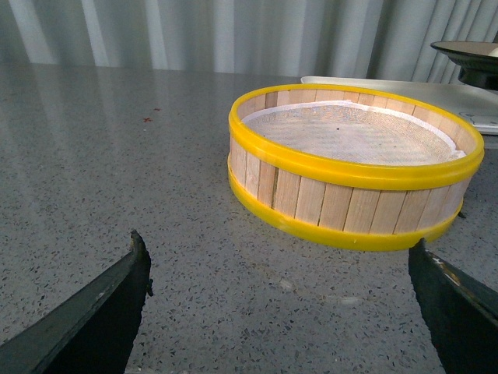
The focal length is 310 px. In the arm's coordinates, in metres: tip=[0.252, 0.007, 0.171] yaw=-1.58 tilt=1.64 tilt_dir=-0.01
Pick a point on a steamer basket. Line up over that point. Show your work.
Steamer basket: pixel (331, 202)
Going straight down, the gripper lands: below the picture
Error right in the picture ≈ 0.047 m
Error up in the picture ≈ 0.102 m
Picture right, in the arm's axes = (cos(yaw), sin(yaw)) = (cos(-1.58), sin(-1.58)) = (-0.009, -1.000)
Picture up, in the arm's axes = (-sin(yaw), cos(yaw)) = (1.000, -0.009)
Move = error right × picture right + error up × picture up = 0.047 × (-0.009, -1.000) + 0.102 × (1.000, -0.009) = (0.102, -0.048) m
Target = tip + move = (0.252, 0.007) + (0.102, -0.048) = (0.354, -0.041) m
Length of the move = √(0.102² + (-0.048)²) = 0.113 m
Lined up to begin with (within 0.02 m)? 0.113 ≥ 0.02, so no
